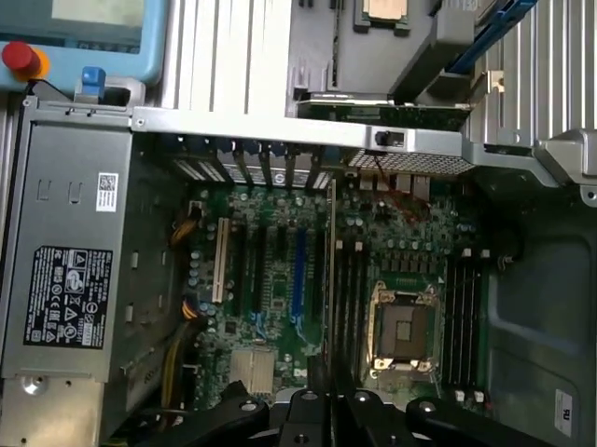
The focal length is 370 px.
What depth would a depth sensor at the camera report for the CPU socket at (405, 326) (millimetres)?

391 mm

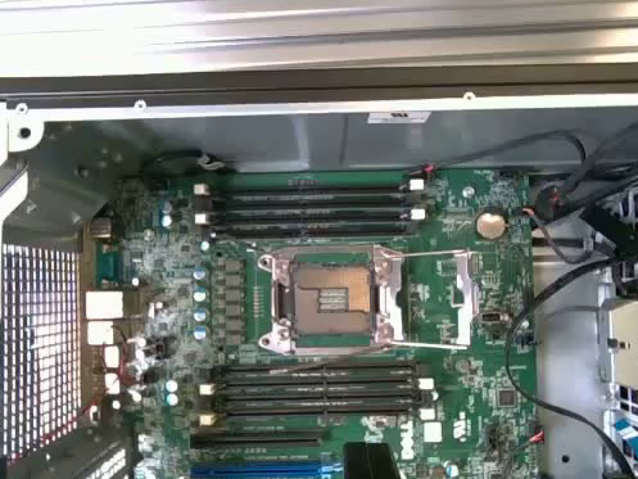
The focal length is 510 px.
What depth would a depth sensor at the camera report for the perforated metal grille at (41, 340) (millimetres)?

281 mm

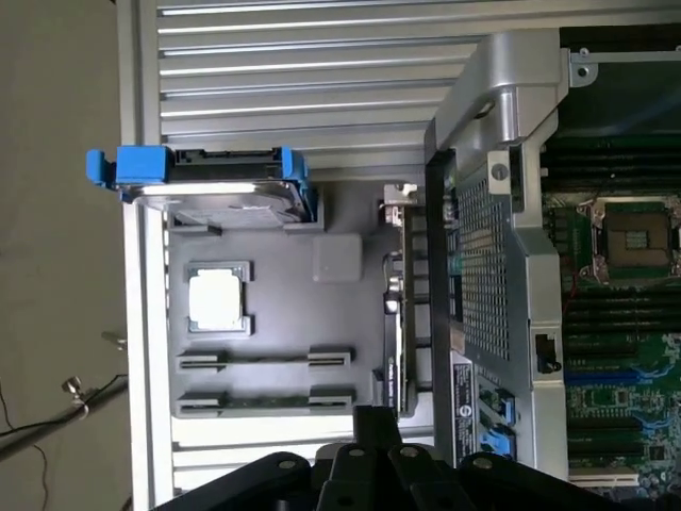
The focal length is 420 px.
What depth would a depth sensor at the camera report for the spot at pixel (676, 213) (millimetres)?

359 mm

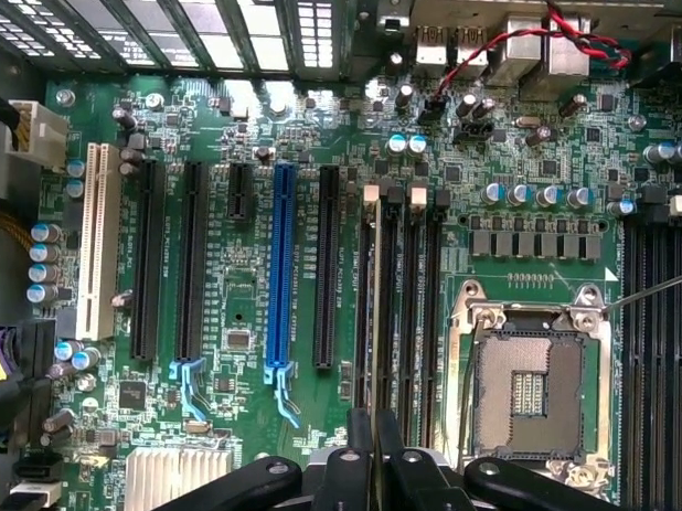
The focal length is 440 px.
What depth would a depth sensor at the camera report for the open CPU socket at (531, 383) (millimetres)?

201 mm

